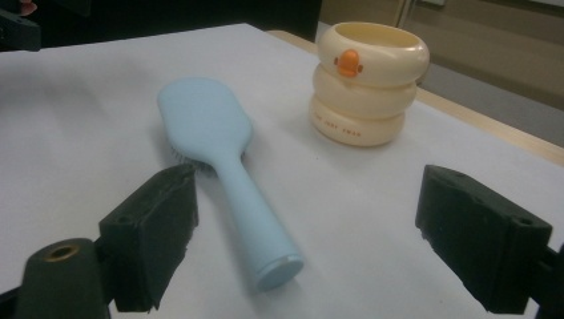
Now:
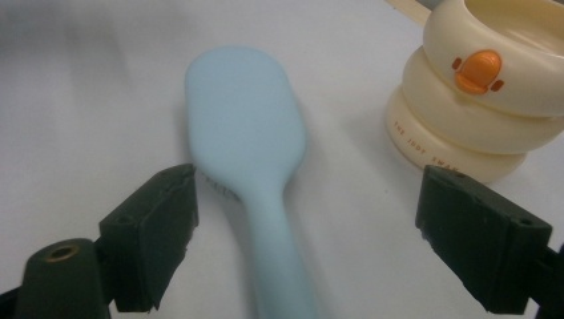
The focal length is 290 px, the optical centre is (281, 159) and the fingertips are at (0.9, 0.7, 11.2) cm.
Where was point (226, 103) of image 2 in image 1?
[192, 108]
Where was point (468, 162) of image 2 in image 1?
[367, 128]
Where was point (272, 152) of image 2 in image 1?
[229, 133]
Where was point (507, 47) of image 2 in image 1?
[360, 46]
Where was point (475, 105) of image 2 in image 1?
[357, 86]
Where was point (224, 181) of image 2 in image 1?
[198, 155]
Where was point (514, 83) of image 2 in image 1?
[368, 65]
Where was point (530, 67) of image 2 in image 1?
[377, 55]
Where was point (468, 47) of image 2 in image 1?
[339, 50]
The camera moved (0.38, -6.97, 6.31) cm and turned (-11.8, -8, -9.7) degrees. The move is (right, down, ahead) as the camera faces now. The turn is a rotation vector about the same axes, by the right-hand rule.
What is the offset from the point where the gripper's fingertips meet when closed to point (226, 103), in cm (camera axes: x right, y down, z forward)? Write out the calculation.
In image 1: (192, 108)
Lens distortion: small
Corrected for the turn = (192, 108) rotated by (11.8, 8, 9.7) degrees = (246, 34)
Shift in y = 34 - 103 = -69 px
Pixels from centre = 34 - 159 = -125 px
Depth = (focal length * move down - pixels from centre * move ahead) / shift = (290 * (-6.97) - (-125) * 6.31) / (-69) = (-2021.3 - (-788.75)) / (-69) = -1232.55 / (-69) = 17.9 cm
Right of the camera = (x - centre x) * depth / focal length = (226 - 281) * 17.9 / 290 = -3.4 cm
Down from the camera = (y - centre y) * depth / focal length = (103 - 159) * 17.9 / 290 = -3.5 cm
Offset = (right, down, depth) - fingertips = (-3.4, -3.5, 17.9) - (0.9, 0.7, 11.2) = (-4.3, -4.2, 6.7) cm
Between the fingers? no
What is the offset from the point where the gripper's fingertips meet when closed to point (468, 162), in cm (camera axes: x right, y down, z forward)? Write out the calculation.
In image 1: (367, 128)
Lens distortion: small
Corrected for the turn = (367, 128) rotated by (11.8, 8, 9.7) degrees = (428, 82)
Shift in y = 82 - 162 = -80 px
Pixels from centre = 82 - 159 = -77 px
Depth = (focal length * move down - pixels from centre * move ahead) / shift = (290 * (-6.97) - (-77) * 6.31) / (-80) = (-2021.3 - (-485.87)) / (-80) = -1535.43 / (-80) = 19.2 cm
Right of the camera = (x - centre x) * depth / focal length = (468 - 281) * 19.2 / 290 = 12.4 cm
Down from the camera = (y - centre y) * depth / focal length = (162 - 159) * 19.2 / 290 = 0.2 cm
Offset = (right, down, depth) - fingertips = (12.4, 0.2, 19.2) - (0.9, 0.7, 11.2) = (11.5, -0.5, 8.0) cm
Between the fingers? no
